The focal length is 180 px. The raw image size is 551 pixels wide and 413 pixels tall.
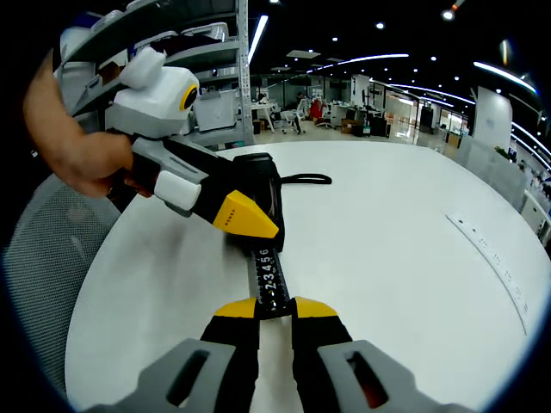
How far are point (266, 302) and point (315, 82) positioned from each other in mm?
6838

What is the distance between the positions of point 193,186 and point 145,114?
0.214ft

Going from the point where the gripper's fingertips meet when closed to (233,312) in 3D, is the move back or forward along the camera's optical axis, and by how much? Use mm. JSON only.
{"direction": "back", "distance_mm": 43}

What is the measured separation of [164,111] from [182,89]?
0.02 m

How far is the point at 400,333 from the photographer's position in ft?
0.32

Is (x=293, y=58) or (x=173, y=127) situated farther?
(x=293, y=58)

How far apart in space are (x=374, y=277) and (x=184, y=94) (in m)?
0.23

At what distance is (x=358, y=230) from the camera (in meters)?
0.20

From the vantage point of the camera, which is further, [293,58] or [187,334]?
[293,58]

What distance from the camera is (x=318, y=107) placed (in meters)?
4.79

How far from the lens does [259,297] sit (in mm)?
119

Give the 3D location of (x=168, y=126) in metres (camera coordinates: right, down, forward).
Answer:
(-0.087, -0.068, 0.113)

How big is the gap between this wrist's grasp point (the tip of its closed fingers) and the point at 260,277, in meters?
0.02

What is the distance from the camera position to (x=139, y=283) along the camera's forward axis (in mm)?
144

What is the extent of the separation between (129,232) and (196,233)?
129 millimetres

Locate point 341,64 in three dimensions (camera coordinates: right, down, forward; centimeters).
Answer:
(214.1, -508.4, 441.3)

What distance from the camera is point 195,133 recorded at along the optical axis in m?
1.07

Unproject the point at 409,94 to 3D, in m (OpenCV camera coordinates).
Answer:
(4.724, -4.286, 4.243)

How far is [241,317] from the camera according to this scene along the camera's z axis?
7.9cm

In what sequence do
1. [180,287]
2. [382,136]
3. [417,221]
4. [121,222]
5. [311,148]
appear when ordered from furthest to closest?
[382,136] > [311,148] > [121,222] > [417,221] > [180,287]

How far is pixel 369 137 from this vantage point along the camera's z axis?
4092 mm

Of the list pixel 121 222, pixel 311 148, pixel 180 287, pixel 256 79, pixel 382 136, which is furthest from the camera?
pixel 256 79

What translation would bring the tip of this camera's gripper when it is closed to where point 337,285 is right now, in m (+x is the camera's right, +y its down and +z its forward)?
(0.048, 0.003, 0.022)

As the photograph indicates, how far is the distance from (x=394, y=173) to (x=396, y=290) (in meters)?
0.31

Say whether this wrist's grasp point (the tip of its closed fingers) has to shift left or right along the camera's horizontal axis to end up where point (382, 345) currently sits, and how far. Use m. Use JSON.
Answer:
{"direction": "right", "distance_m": 0.076}

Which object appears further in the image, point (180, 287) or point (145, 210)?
point (145, 210)

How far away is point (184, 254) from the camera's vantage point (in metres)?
0.18
